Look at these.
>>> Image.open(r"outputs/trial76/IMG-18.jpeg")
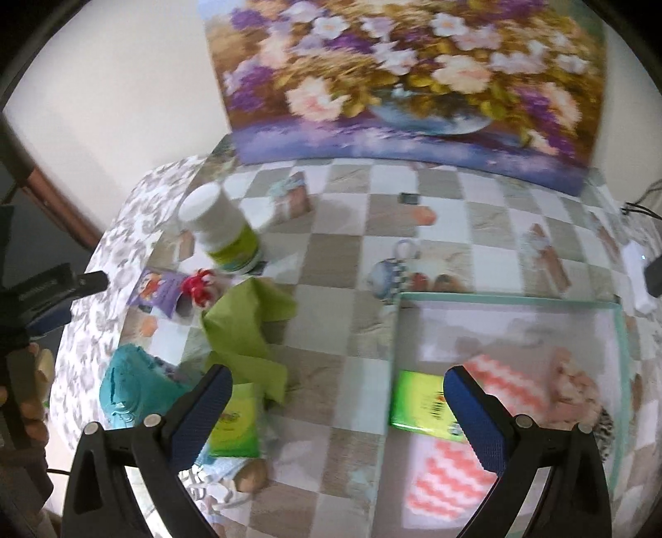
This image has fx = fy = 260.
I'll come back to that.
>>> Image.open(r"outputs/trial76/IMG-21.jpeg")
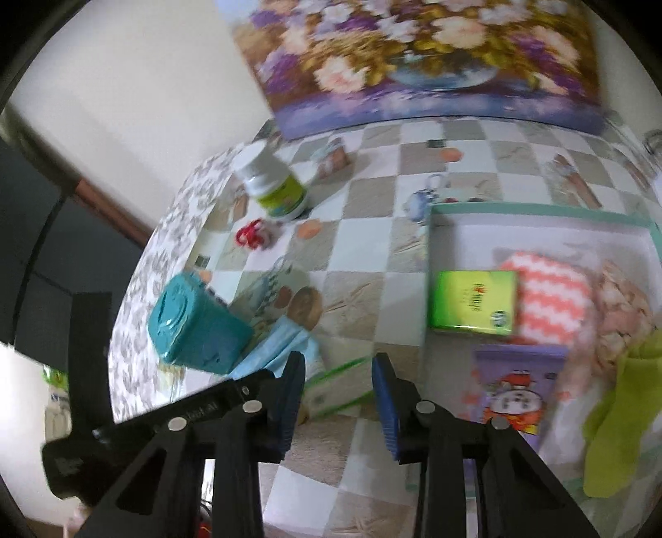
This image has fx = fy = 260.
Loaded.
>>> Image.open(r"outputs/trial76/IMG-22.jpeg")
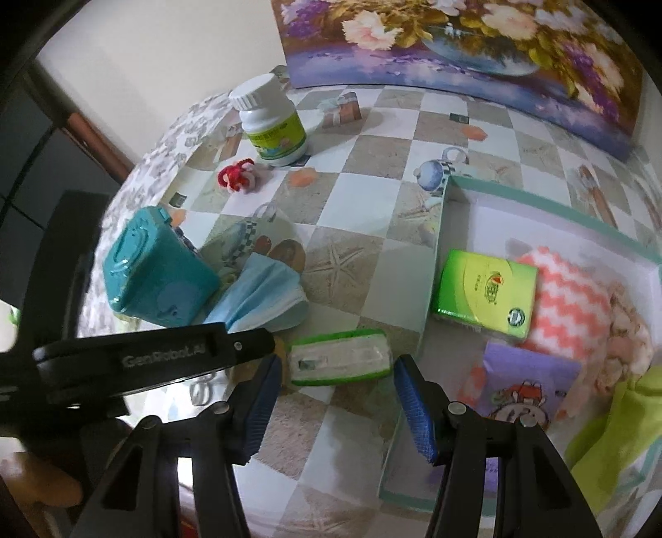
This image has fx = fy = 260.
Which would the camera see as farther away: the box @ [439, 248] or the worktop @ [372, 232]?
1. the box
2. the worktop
2
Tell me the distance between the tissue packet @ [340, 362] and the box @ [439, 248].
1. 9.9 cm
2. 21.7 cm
1
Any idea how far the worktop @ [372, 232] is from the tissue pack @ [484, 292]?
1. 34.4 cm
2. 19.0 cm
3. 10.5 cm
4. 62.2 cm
3
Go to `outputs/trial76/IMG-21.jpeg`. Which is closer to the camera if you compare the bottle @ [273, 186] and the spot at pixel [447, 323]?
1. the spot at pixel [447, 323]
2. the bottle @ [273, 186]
1
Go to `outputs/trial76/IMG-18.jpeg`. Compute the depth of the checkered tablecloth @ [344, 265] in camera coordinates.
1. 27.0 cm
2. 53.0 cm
1
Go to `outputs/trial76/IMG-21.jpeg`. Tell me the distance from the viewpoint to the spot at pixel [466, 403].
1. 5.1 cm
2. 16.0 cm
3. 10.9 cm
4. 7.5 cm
2
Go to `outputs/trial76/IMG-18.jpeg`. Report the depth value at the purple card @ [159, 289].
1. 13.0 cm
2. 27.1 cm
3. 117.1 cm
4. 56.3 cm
2
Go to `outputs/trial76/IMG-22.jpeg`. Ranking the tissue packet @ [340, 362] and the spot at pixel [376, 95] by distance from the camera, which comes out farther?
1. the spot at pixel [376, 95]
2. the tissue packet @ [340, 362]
1
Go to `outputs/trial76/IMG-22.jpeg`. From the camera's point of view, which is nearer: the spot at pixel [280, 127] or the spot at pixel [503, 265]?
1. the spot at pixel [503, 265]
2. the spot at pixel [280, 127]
1
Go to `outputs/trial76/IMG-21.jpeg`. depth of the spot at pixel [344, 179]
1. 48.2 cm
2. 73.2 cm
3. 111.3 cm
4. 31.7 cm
4
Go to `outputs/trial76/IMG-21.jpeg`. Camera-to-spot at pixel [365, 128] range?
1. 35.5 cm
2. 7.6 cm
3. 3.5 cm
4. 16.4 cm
1
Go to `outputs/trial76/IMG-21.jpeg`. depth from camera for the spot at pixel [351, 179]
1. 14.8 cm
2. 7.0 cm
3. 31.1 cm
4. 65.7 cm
3
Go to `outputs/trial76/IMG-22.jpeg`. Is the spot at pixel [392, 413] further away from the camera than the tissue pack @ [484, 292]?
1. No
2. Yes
2
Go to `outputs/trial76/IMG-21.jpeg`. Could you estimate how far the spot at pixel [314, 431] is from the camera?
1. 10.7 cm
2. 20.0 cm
2
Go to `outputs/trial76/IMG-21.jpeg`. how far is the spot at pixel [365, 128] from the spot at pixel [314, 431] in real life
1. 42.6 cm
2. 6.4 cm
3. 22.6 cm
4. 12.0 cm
1
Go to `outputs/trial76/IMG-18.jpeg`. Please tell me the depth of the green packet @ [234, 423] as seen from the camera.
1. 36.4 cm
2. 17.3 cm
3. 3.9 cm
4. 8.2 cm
2
